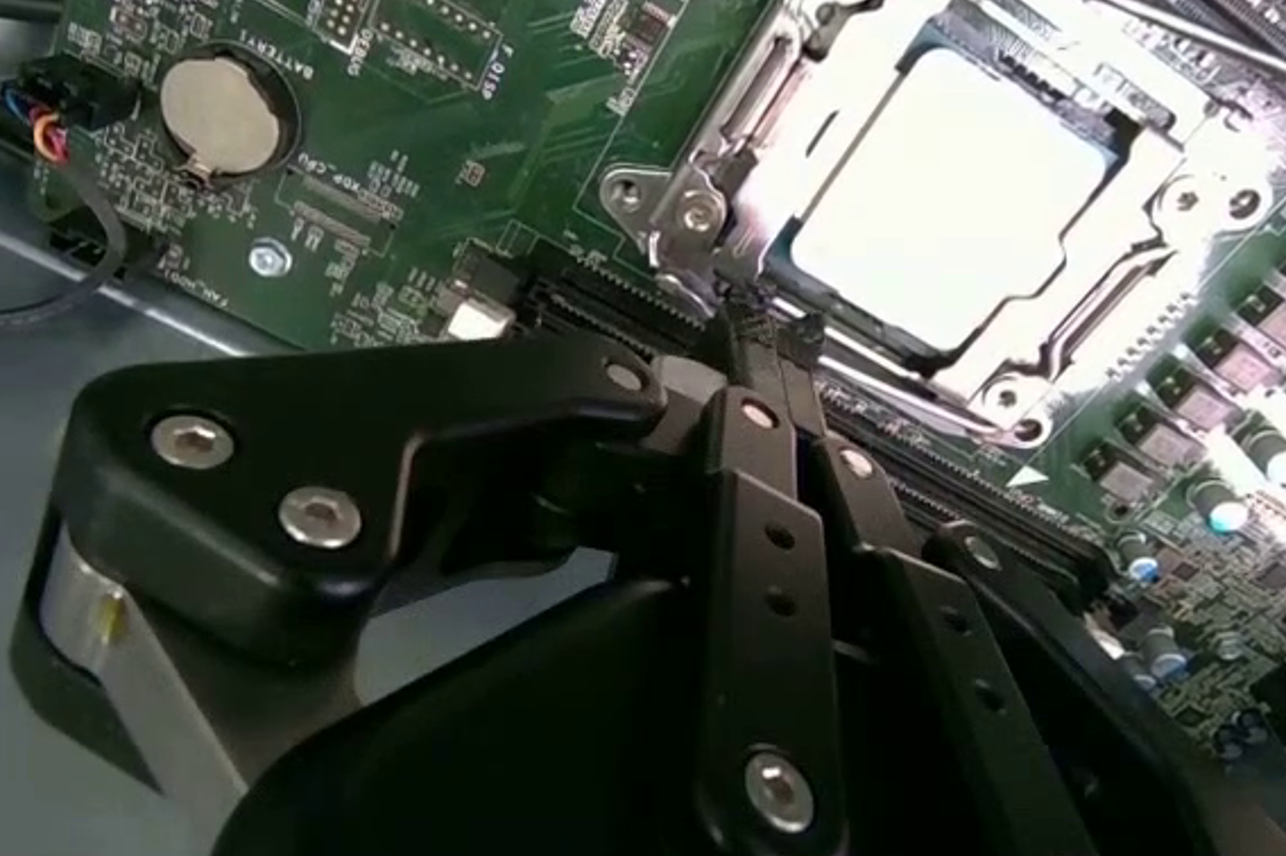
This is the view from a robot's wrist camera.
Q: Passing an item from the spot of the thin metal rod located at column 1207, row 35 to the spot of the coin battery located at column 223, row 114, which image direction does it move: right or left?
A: left
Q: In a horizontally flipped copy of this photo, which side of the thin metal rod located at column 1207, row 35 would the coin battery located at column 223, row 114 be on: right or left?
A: right
